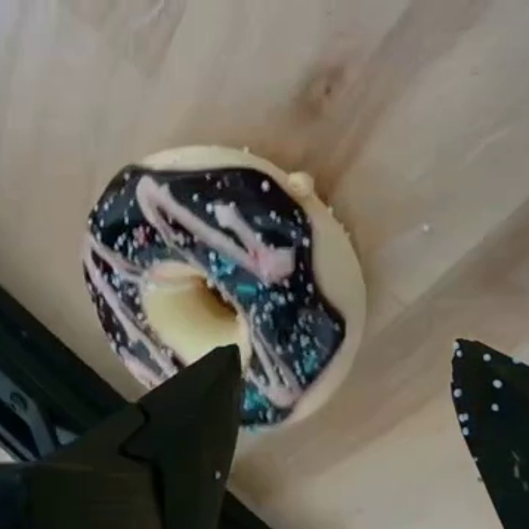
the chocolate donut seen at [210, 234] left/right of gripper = left
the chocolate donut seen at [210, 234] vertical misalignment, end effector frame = 1in up
